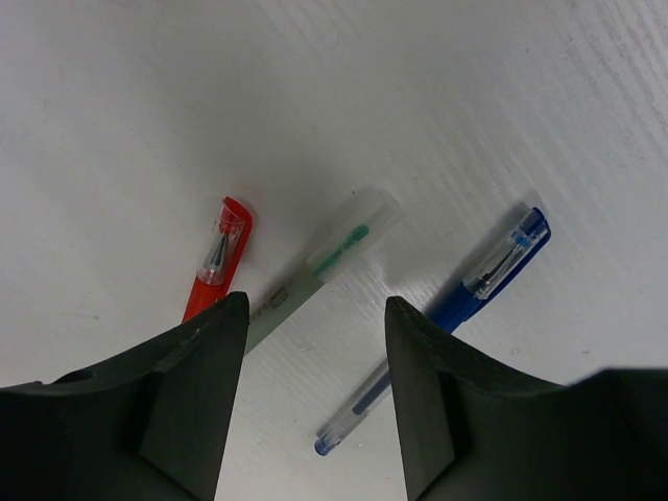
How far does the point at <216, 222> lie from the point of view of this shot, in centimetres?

15.1

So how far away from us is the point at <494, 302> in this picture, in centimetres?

15.4

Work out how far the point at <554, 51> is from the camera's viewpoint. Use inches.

4.5

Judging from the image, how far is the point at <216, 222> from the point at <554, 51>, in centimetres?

12.1

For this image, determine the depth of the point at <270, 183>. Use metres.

0.144

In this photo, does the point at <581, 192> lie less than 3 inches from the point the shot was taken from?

no

